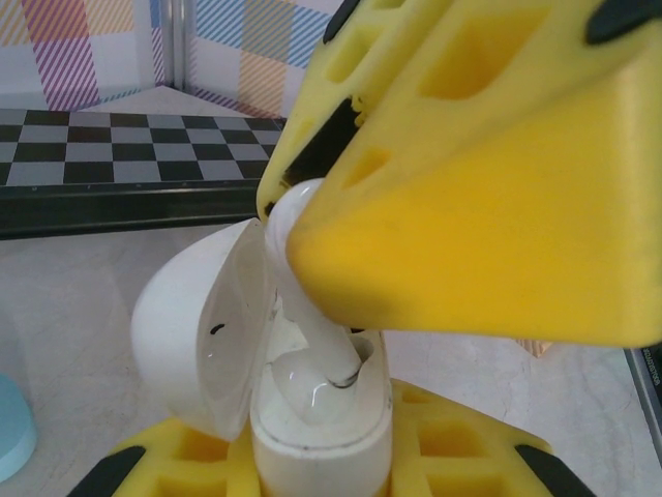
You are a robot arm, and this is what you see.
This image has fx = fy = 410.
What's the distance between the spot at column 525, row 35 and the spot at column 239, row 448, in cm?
6.2 centimeters
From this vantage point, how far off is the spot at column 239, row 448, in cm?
6.0 centimeters
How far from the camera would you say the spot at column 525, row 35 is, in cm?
3.7 centimeters
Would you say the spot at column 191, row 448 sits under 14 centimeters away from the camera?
yes
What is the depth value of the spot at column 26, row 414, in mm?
210 millimeters
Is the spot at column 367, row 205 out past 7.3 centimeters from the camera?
no
